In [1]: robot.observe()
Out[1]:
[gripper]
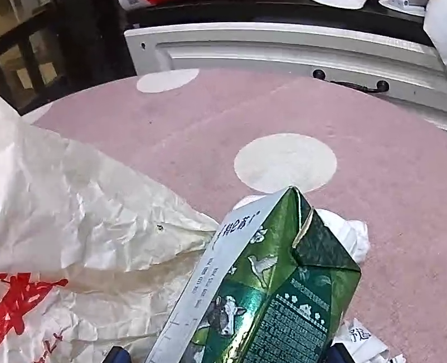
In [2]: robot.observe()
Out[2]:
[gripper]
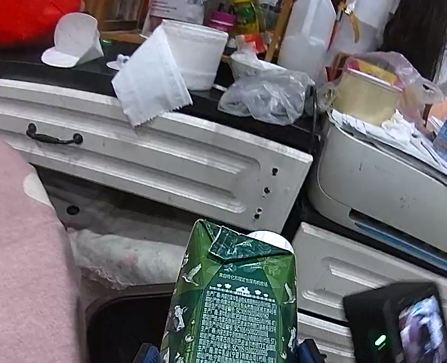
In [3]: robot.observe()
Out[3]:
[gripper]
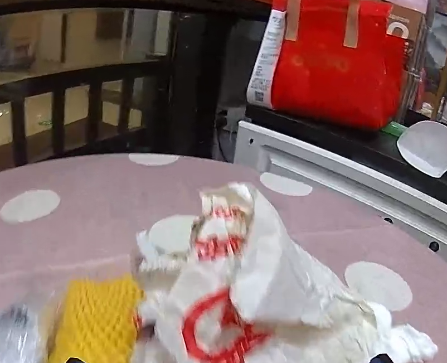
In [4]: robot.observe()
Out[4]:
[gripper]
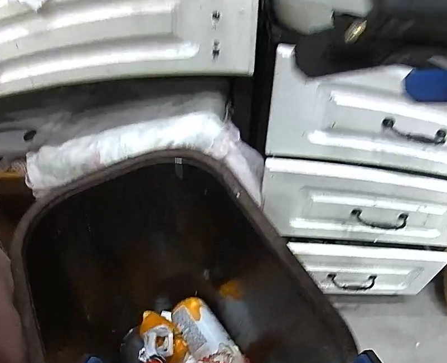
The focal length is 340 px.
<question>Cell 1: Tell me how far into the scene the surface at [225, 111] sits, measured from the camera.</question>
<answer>Roughly 11.7 inches</answer>
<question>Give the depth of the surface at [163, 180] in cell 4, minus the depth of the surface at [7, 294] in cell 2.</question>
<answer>7.5 inches</answer>
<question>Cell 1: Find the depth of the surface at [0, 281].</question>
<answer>Roughly 3.4 inches</answer>
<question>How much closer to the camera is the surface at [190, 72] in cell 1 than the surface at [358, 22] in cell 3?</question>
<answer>6.4 inches</answer>
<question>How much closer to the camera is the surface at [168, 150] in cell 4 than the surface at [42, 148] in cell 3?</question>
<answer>25.7 inches</answer>
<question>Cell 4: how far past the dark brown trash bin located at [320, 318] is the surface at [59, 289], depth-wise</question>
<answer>Roughly 3.2 inches</answer>
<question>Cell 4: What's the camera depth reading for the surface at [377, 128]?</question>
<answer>Roughly 18.1 inches</answer>
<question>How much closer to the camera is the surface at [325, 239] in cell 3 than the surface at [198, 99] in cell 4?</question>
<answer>6.2 inches</answer>
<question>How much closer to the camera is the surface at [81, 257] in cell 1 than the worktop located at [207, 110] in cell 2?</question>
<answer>14.6 inches</answer>
